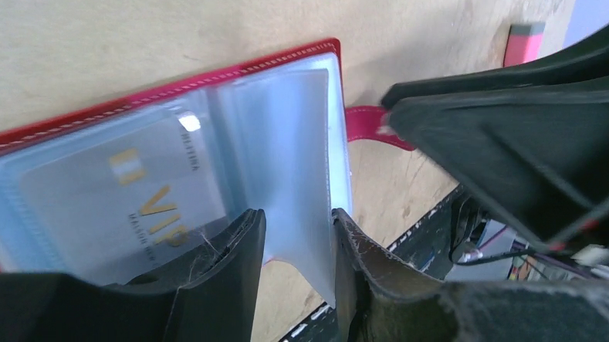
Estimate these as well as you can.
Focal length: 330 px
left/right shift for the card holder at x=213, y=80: Left by 3.1 cm
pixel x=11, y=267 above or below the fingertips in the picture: Below
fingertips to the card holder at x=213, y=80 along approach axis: 2.7 cm
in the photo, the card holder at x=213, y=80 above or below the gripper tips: Above
